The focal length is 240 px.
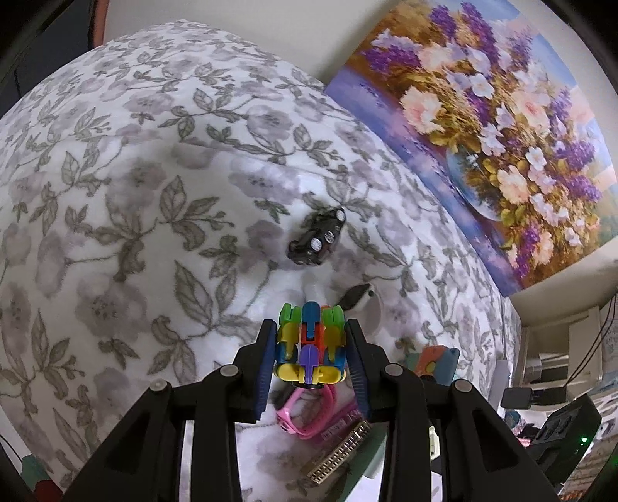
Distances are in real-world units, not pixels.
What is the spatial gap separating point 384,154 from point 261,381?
0.379 meters

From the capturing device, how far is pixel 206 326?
0.175m

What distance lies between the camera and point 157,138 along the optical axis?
0.642 feet

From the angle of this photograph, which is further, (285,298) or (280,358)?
(285,298)

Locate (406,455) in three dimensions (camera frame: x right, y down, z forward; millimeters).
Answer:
(25, 48, 42)

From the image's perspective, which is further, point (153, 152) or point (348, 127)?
point (348, 127)

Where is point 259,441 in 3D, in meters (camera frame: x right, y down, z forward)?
(-0.042, 0.153, 0.160)

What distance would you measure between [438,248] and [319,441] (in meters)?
0.316

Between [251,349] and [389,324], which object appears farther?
[389,324]

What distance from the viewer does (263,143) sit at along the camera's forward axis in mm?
252

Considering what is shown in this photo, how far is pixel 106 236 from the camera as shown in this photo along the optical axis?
0.501 ft

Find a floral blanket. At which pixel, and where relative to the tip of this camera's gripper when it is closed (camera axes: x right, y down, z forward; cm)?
(154, 192), offset (-14.5, -10.3, 5.3)

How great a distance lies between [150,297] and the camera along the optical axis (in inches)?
6.34

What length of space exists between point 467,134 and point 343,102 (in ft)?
0.727

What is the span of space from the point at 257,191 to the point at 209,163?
60 mm

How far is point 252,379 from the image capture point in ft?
0.247

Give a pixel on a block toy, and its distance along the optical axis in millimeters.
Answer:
(309, 347), 107 millimeters

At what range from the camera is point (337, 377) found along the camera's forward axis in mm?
106

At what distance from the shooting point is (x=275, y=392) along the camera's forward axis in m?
0.181
